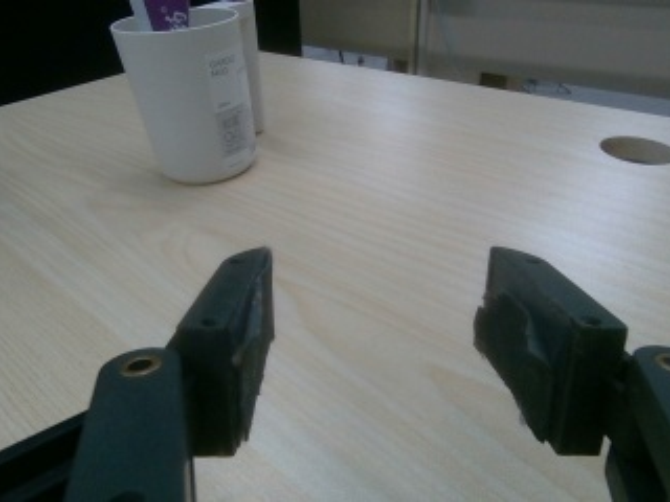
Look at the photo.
A gripper closing on the cup at (183, 63) needs an opening of about 7 centimetres.
The cup at (183, 63) is at a depth of 26 centimetres.
